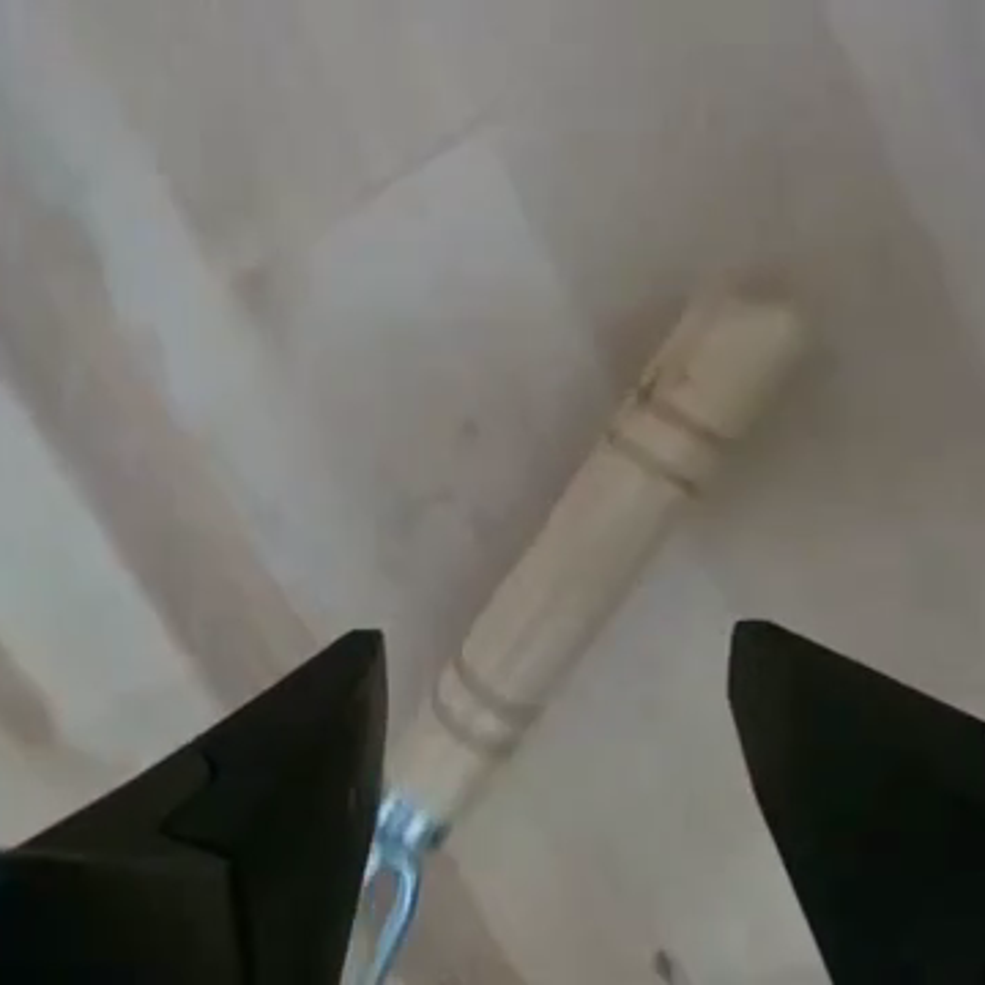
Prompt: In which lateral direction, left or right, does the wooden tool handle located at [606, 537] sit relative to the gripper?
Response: right

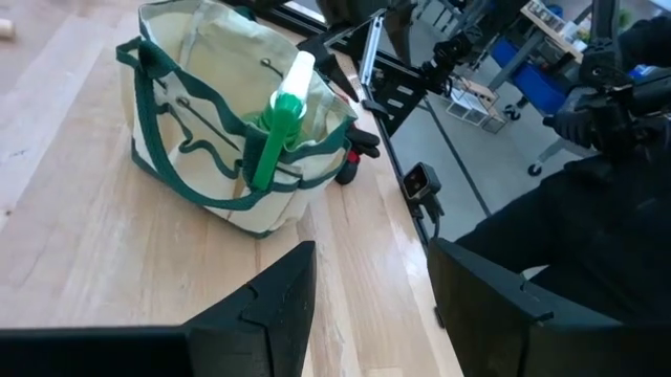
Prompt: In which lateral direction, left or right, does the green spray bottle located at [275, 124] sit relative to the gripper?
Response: left

